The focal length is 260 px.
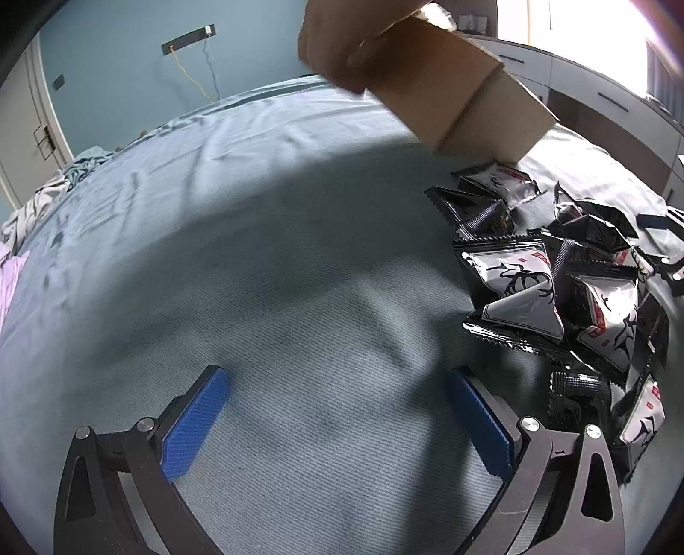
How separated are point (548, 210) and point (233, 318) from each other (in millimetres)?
240

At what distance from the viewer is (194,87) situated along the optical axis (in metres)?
1.00

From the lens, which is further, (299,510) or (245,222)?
(245,222)

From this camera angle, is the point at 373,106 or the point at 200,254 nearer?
the point at 200,254

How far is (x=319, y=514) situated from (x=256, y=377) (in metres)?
0.06

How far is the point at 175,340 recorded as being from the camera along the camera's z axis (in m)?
0.11

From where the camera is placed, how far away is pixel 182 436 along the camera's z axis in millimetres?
63

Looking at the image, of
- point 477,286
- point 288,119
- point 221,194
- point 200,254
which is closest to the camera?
point 477,286

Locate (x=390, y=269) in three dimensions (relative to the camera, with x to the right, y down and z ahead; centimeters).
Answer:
(2.6, -1.1, 13.0)

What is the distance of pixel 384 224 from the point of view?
0.15m

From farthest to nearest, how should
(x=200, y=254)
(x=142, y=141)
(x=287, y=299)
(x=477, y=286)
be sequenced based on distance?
(x=142, y=141) > (x=200, y=254) > (x=287, y=299) > (x=477, y=286)

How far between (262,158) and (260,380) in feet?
0.71

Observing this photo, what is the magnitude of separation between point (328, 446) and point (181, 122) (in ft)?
2.51

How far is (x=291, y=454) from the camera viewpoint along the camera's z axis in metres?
0.08

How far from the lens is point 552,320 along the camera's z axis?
0.08 meters

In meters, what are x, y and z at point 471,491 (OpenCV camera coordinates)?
(0.048, 0.073, 0.066)

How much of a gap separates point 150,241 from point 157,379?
0.406ft

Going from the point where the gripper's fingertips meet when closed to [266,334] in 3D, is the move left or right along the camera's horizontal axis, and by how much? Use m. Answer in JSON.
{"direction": "left", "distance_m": 0.032}

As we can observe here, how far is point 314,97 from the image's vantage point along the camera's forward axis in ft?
1.34

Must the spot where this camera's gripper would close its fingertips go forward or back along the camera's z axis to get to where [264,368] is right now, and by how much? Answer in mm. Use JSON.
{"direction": "back", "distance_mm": 27}

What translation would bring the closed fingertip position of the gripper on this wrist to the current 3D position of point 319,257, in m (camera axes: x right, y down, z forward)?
(-0.010, -0.053, 0.009)

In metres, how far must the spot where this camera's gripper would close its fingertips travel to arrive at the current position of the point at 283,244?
0.07

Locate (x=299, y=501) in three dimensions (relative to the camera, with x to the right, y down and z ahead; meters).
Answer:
(-0.014, 0.074, 0.071)

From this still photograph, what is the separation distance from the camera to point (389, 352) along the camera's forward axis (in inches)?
4.10

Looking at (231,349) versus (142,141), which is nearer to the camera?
(231,349)

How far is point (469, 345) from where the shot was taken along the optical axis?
0.335ft

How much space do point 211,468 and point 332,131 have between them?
31.5cm
